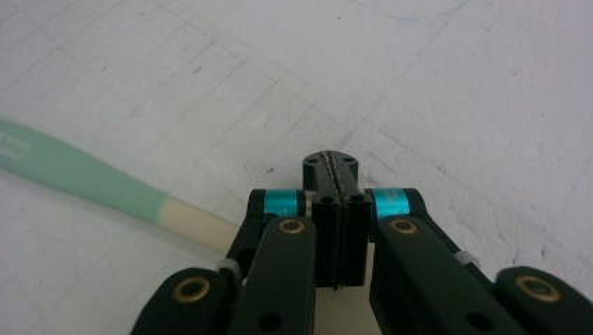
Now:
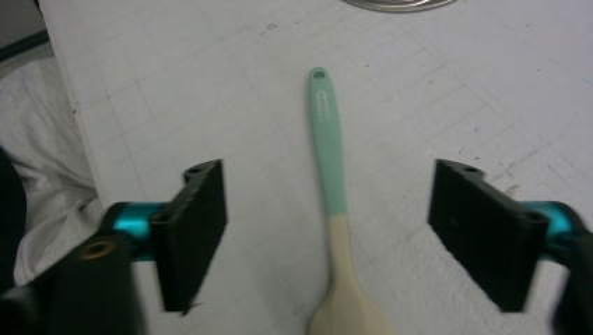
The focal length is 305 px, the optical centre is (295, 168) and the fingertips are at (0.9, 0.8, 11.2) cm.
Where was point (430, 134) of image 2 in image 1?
[201, 150]
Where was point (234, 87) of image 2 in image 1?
out of view
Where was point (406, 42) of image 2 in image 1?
[160, 20]
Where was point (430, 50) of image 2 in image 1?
[194, 24]
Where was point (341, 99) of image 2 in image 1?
[65, 131]
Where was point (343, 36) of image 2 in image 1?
[69, 32]
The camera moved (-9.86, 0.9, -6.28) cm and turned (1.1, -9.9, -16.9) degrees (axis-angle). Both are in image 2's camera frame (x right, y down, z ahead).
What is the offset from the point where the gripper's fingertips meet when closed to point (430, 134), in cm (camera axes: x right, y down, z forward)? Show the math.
In image 1: (201, 150)
Lens distortion: small
With the camera's turn undone = (201, 150) rotated by (-1.1, 9.9, 16.9) degrees = (264, 138)
Parallax in x = 264 - 430 = -166 px
Pixels from centre = 264 - 295 = -31 px
Depth = (focal length * move right - pixels from centre * move ahead) / parallax = (305 * (-9.86) - (-31) * (-6.28)) / (-166) = (-3007.3 - 194.68) / (-166) = -3201.98 / (-166) = 19.3 cm
Right of the camera = (x - centre x) * depth / focal length = (430 - 295) * 19.3 / 305 = 8.5 cm
Down from the camera = (y - centre y) * depth / focal length = (134 - 168) * 19.3 / 305 = -2.2 cm
From the fingertips = (right, down, depth) - fingertips = (8.5, -2.2, 19.3) - (0.9, 0.8, 11.2) = (7.6, -3.0, 8.1) cm
Would the fingertips close on that exact spot? no
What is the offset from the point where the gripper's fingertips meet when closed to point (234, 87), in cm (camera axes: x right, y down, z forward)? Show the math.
In image 1: out of view, so can't triangulate
Depth by eye: about 22.1 cm
Right of the camera = (x - centre x) * depth / focal length = (234 - 295) * 22.1 / 305 = -4.4 cm
Down from the camera = (y - centre y) * depth / focal length = (87 - 168) * 22.1 / 305 = -5.9 cm
From the fingertips = (right, down, depth) - fingertips = (-4.4, -5.9, 22.1) - (0.9, 0.8, 11.2) = (-5.3, -6.7, 10.9) cm
Would the fingertips close on that exact spot? no
